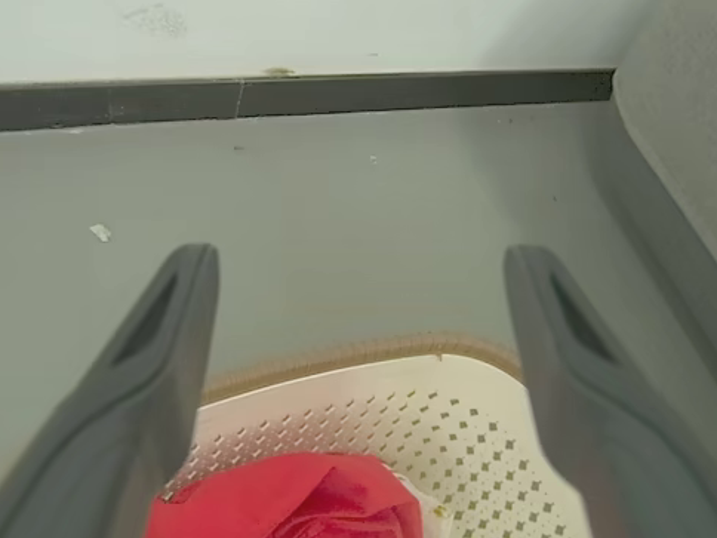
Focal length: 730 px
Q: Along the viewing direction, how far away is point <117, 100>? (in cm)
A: 57.4 cm
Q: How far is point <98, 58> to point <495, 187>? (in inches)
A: 14.1 in
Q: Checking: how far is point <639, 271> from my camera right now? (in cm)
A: 64.4 cm
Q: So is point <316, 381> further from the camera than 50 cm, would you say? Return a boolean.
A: false
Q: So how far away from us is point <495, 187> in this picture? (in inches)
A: 25.8 in
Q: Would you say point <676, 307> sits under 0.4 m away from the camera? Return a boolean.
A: false
